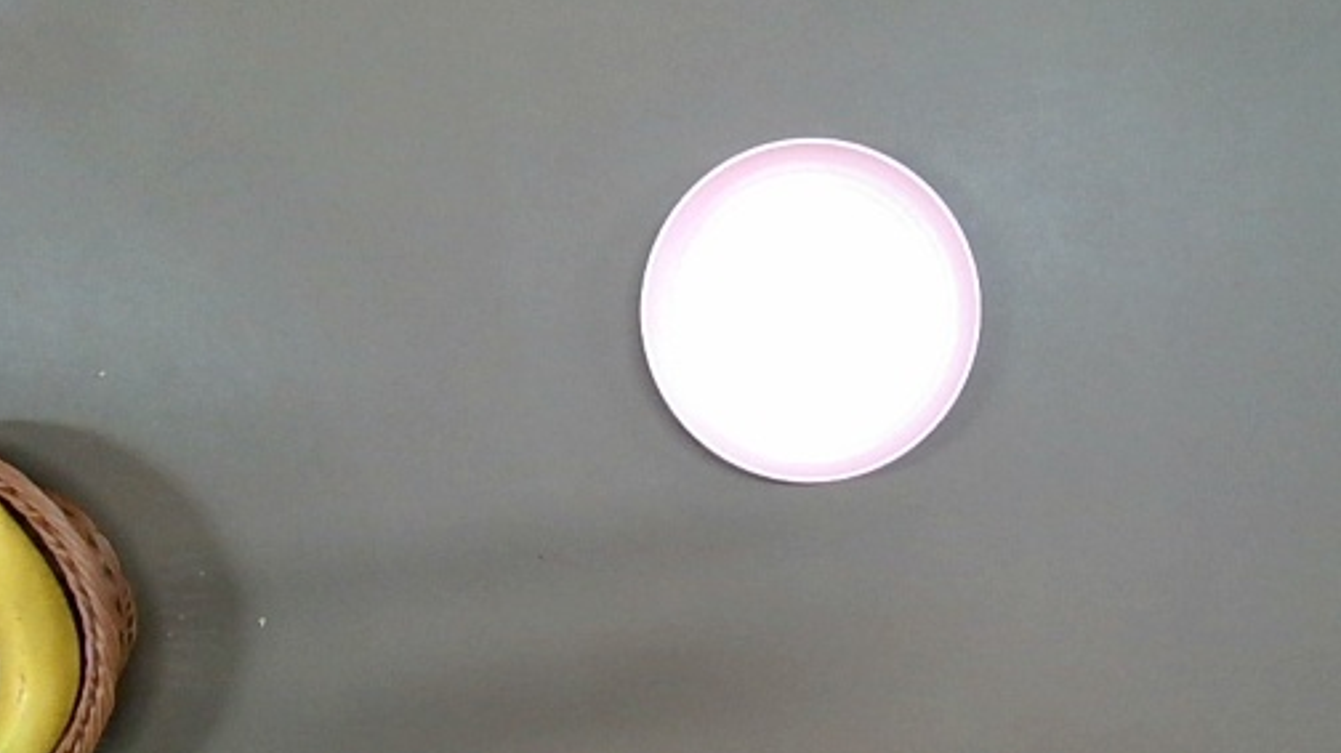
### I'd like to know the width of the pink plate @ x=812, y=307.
195 millimeters

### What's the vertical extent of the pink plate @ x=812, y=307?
21 millimeters

